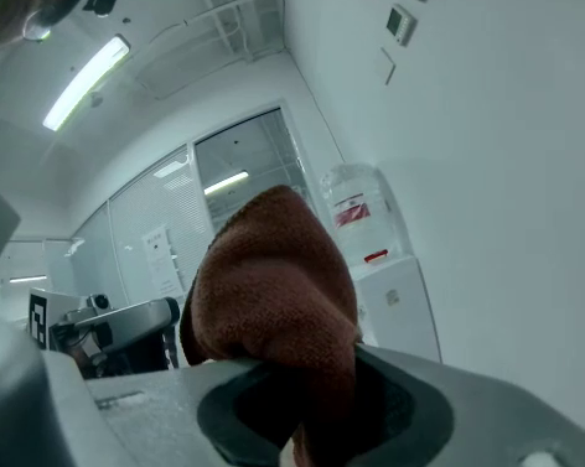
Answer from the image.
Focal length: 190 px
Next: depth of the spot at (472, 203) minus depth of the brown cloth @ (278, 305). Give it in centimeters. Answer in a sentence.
Taking the brown cloth @ (278, 305) as the reference, the spot at (472, 203) is farther away by 22.1 cm.

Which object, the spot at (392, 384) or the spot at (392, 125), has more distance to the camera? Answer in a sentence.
For the spot at (392, 384) versus the spot at (392, 125), the deeper object is the spot at (392, 125).

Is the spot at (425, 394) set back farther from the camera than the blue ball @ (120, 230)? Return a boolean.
I can't tell, because I don't see any blue ball.

